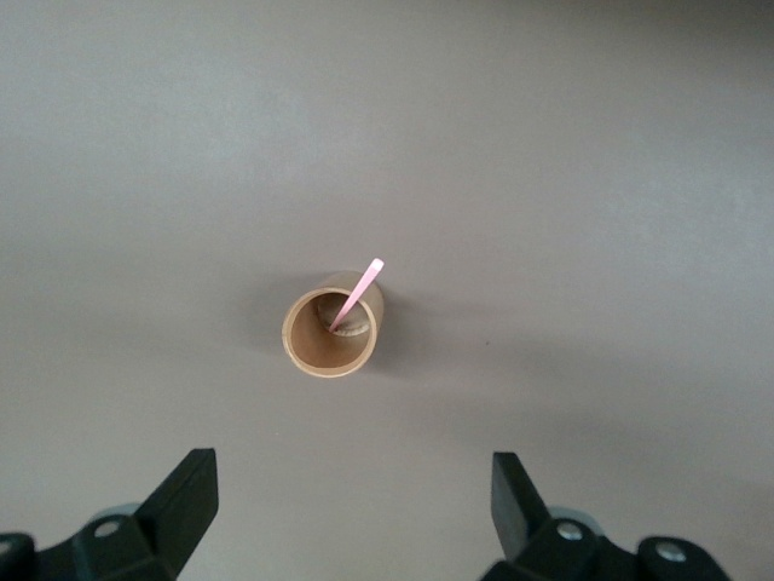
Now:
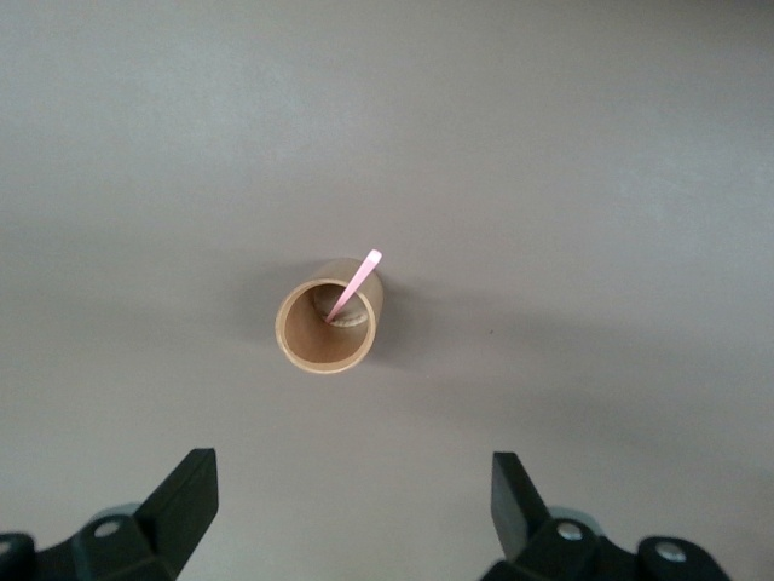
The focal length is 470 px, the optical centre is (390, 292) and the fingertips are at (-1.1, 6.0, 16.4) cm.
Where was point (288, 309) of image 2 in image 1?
[294, 315]
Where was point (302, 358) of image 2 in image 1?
[306, 363]
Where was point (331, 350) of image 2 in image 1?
[334, 356]
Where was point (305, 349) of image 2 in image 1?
[309, 354]
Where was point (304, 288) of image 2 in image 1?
[309, 296]
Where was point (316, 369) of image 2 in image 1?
[319, 373]
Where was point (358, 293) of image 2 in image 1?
[361, 301]
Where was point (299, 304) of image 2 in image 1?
[304, 312]
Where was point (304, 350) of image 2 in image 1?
[308, 355]
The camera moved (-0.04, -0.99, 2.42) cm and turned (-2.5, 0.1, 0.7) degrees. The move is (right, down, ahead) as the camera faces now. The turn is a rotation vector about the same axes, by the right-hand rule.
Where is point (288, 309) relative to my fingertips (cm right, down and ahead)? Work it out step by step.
Same point in image 1: (294, 315)
Lens distortion: small
Corrected for the turn = (294, 315) rotated by (2.5, -0.1, -0.7) degrees = (293, 296)
Shift in y = 296 - 309 = -13 px
Pixels from centre = 296 - 292 = 4 px
Depth = (focal length * move down - pixels from centre * move ahead) / shift = (470 * (-0.99) - 4 * 2.42) / (-13) = (-465.3 - 9.68) / (-13) = -474.98 / (-13) = 36.5 cm
Right of the camera = (x - centre x) * depth / focal length = (288 - 390) * 36.5 / 470 = -7.9 cm
Down from the camera = (y - centre y) * depth / focal length = (309 - 292) * 36.5 / 470 = 1.3 cm
From the fingertips = (right, down, depth) - fingertips = (-7.9, 1.3, 36.5) - (-1.1, 6.0, 16.4) = (-6.8, -4.7, 20.1) cm
Would closing now pinch that exact spot? no
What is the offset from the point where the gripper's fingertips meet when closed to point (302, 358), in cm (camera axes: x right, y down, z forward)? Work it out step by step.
Same point in image 1: (306, 363)
Lens distortion: small
Corrected for the turn = (306, 363) rotated by (2.5, -0.1, -0.7) degrees = (306, 343)
Shift in y = 343 - 358 = -15 px
Pixels from centre = 343 - 292 = 51 px
Depth = (focal length * move down - pixels from centre * move ahead) / shift = (470 * (-0.99) - 51 * 2.42) / (-15) = (-465.3 - 123.42) / (-15) = -588.72 / (-15) = 39.2 cm
Right of the camera = (x - centre x) * depth / focal length = (302 - 390) * 39.2 / 470 = -7.3 cm
Down from the camera = (y - centre y) * depth / focal length = (358 - 292) * 39.2 / 470 = 5.5 cm
From the fingertips = (right, down, depth) - fingertips = (-7.3, 5.5, 39.2) - (-1.1, 6.0, 16.4) = (-6.2, -0.5, 22.8) cm
Would closing now pinch that exact spot? no
